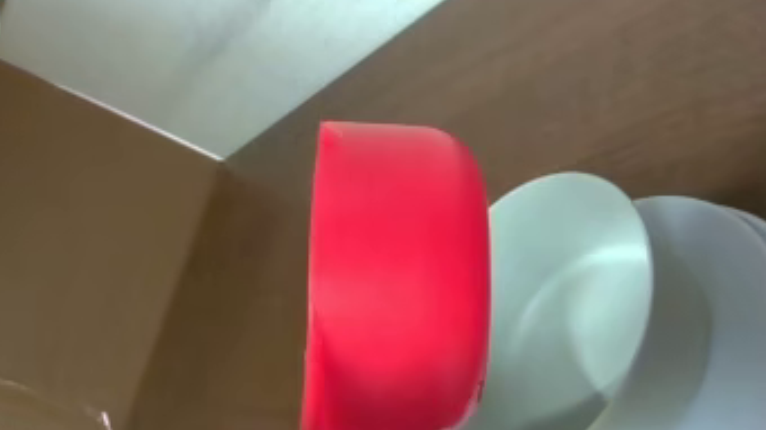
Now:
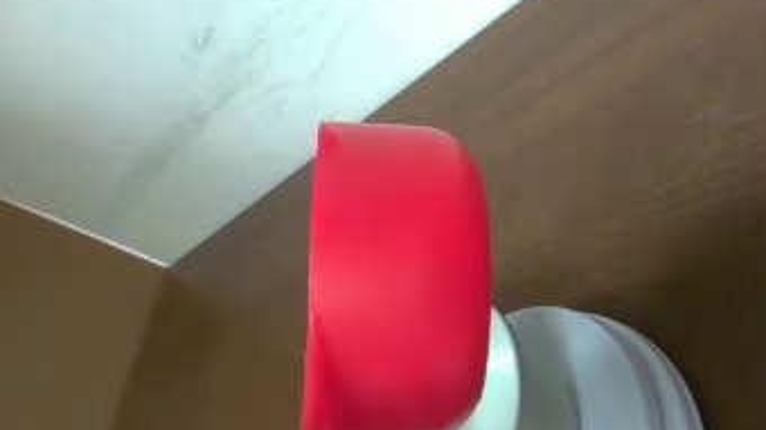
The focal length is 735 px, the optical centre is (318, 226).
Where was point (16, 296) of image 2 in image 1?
[71, 184]
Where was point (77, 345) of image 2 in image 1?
[131, 236]
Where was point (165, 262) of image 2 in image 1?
[220, 155]
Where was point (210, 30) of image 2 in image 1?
out of view
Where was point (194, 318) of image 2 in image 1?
[250, 212]
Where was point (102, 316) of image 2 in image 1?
[156, 208]
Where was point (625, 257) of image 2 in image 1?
[758, 146]
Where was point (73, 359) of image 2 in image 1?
[127, 249]
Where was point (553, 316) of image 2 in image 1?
[675, 206]
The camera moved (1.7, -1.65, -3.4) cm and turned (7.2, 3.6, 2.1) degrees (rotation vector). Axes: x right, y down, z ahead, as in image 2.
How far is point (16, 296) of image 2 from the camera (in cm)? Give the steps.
In image 1: (71, 184)
Lens distortion: small
Without the rotation = (71, 184) rotated by (-7.2, -3.6, -2.1) degrees = (18, 287)
Disparity in y = 287 - 296 = -9 px, too small to triangulate
Depth ≈ 103.1 cm
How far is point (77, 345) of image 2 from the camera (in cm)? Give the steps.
In image 1: (131, 236)
Lens distortion: small
Without the rotation = (131, 236) rotated by (-7.2, -3.6, -2.1) degrees = (81, 338)
Disparity in y = 338 - 345 = -7 px, too small to triangulate
Depth ≈ 104.6 cm
